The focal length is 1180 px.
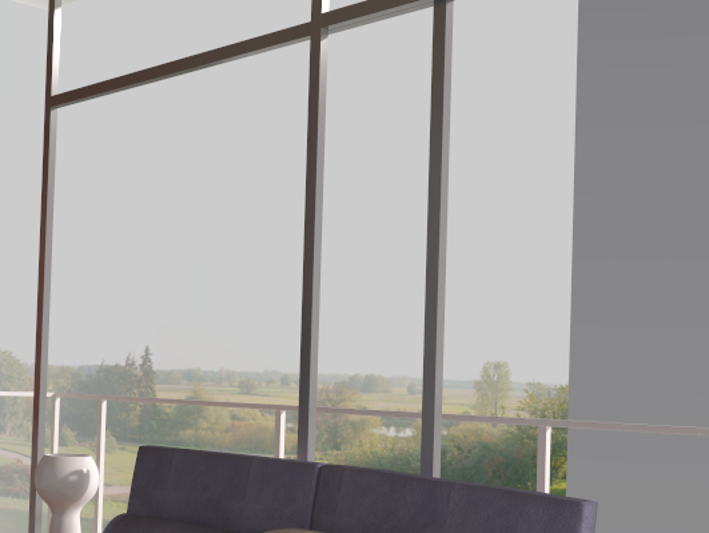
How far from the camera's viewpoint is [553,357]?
23.6 metres

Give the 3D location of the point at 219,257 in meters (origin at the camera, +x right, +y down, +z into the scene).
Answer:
(-2.61, -0.18, 22.87)

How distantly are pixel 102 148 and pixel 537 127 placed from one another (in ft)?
28.0

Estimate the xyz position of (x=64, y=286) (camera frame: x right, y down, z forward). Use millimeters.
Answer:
(-5568, 373, 22410)

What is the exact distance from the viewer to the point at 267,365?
898 inches

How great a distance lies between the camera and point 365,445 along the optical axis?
75.2ft

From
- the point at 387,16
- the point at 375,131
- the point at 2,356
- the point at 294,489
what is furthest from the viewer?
the point at 375,131

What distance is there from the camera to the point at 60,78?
22768mm

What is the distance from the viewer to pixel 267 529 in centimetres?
336

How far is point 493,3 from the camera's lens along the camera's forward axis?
24.1 m

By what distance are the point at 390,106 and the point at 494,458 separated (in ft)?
23.5

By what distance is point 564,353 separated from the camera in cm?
2362

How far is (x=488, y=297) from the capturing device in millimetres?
23523

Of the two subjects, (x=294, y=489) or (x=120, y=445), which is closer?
(x=294, y=489)

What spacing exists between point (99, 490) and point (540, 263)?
18469 millimetres

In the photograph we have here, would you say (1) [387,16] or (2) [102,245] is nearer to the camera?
(1) [387,16]

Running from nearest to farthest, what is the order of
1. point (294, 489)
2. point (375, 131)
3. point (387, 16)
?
point (294, 489) < point (387, 16) < point (375, 131)

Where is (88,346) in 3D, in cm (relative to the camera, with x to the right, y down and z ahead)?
(-510, 153, 2236)

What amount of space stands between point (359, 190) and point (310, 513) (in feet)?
66.3

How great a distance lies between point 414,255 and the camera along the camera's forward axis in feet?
76.7

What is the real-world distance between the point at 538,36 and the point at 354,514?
2190 centimetres

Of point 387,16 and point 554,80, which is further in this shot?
point 554,80

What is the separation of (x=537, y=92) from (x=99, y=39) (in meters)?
8.63
